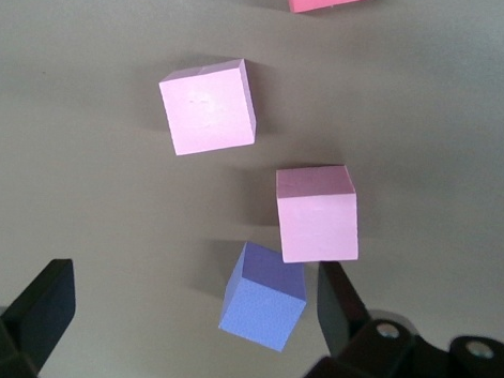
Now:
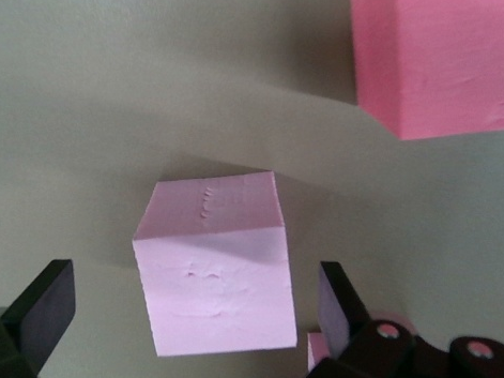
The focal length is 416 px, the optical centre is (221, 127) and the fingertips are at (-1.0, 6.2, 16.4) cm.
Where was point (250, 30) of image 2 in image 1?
out of view
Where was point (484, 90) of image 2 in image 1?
out of view
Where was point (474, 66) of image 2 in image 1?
out of view
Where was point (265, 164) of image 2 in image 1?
[239, 53]
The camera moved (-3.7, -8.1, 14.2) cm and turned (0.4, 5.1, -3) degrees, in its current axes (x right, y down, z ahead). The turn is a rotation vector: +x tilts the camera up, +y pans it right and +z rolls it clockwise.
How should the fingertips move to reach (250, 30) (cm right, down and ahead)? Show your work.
Same point in image 1: out of view, so can't triangulate
Depth ≈ 20.2 cm
Right of the camera = (x - centre x) × depth / focal length = (250 - 221) × 20.2 / 416 = 1.4 cm
Down from the camera = (y - centre y) × depth / focal length = (30 - 127) × 20.2 / 416 = -4.7 cm
From the fingertips = (right, down, depth) - fingertips = (1.4, -4.7, 20.2) - (-1.0, 6.2, 16.4) = (2.4, -10.9, 3.8) cm
If I closed now, would that point be between the fingertips? no
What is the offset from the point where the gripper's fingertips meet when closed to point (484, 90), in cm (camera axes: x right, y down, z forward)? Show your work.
Same point in image 1: out of view, so can't triangulate
Depth ≈ 14.7 cm
Right of the camera = (x - centre x) × depth / focal length = (484 - 221) × 14.7 / 416 = 9.3 cm
Down from the camera = (y - centre y) × depth / focal length = (90 - 127) × 14.7 / 416 = -1.3 cm
From the fingertips = (right, down, depth) - fingertips = (9.3, -1.3, 14.7) - (-1.0, 6.2, 16.4) = (10.3, -7.5, -1.7) cm
If I closed now, would that point be between the fingertips? no
